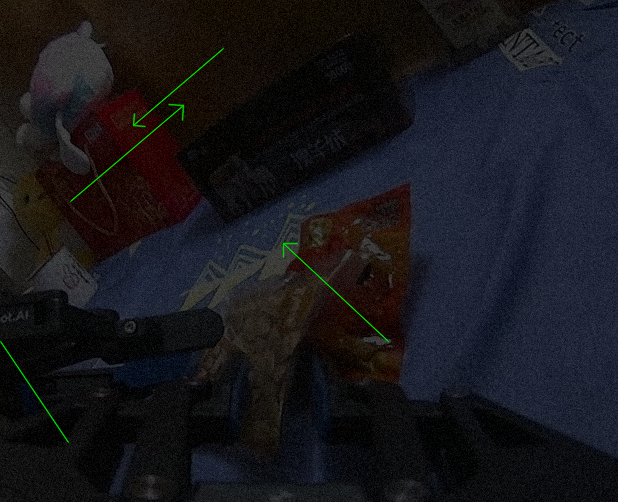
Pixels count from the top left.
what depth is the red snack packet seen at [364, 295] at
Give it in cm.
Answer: 14.5
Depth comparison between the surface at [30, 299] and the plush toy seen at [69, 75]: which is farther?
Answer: plush toy seen at [69, 75]
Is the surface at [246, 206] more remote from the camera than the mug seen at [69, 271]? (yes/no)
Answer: no
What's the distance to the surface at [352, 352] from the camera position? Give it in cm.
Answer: 13.6
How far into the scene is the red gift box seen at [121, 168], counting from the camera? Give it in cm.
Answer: 53.4
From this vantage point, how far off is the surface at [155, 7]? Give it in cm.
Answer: 50.2
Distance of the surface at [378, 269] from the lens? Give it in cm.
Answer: 14.9
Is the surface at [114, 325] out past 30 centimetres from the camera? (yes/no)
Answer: no
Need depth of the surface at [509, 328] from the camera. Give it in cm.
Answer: 12.6
